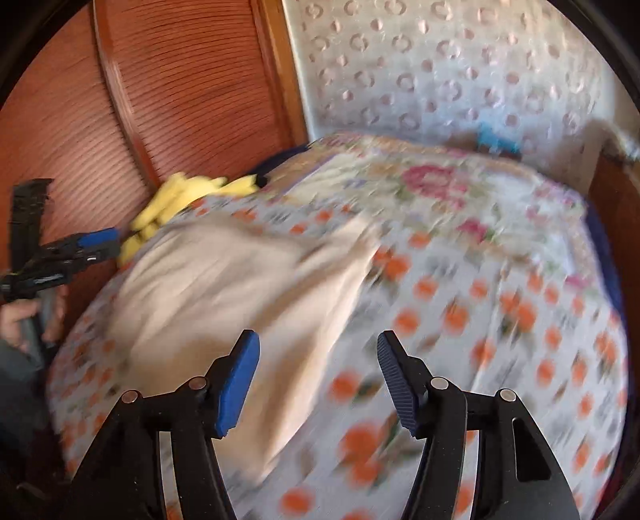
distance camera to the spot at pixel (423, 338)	16.3 centimetres.
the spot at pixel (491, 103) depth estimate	105.1 centimetres.
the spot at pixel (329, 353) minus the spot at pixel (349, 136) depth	-97.9 centimetres.
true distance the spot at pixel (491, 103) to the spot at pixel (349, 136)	108.6 centimetres.
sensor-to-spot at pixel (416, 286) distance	19.3 centimetres.
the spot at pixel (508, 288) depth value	17.5 centimetres.
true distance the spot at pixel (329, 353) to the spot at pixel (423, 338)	6.9 centimetres.
